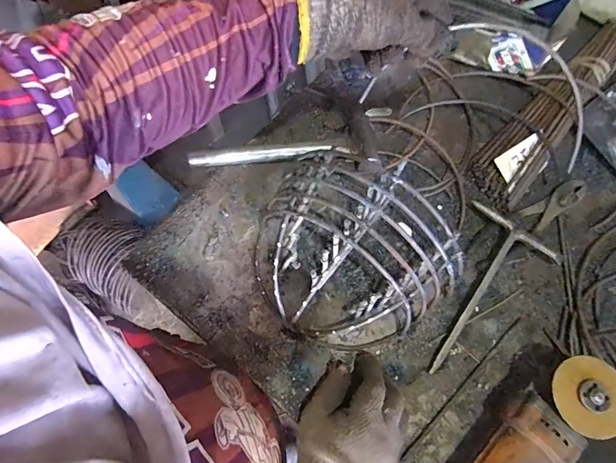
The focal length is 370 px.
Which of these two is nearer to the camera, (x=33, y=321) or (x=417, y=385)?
(x=33, y=321)

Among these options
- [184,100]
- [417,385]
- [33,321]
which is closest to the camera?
[33,321]

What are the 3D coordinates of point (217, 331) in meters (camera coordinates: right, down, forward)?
(-0.105, 0.116, 0.430)

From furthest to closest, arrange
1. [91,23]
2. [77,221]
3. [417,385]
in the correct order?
[77,221] > [417,385] > [91,23]

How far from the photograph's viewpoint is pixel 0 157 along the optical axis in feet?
0.73

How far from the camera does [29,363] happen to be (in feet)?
0.57

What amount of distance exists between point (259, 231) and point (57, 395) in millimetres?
313

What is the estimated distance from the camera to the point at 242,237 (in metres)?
0.47

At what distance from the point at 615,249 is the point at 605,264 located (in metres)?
0.03

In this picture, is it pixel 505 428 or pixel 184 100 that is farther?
pixel 505 428

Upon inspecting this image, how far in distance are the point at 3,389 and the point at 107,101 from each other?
0.653 ft

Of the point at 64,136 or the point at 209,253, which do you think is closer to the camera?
the point at 64,136

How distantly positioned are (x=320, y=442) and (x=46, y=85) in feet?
1.19

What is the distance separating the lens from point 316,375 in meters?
0.42

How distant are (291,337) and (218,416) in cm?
15.0

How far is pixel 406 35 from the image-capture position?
0.34 metres

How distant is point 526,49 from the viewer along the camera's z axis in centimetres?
53.6

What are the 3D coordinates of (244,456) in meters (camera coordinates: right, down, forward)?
(-0.051, 0.181, 0.293)

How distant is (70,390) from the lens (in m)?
0.18

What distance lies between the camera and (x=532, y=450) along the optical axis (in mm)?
341

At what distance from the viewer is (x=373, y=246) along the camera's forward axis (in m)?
0.48

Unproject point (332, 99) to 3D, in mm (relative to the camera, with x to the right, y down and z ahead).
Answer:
(37, -192, 559)

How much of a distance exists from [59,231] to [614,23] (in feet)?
4.89
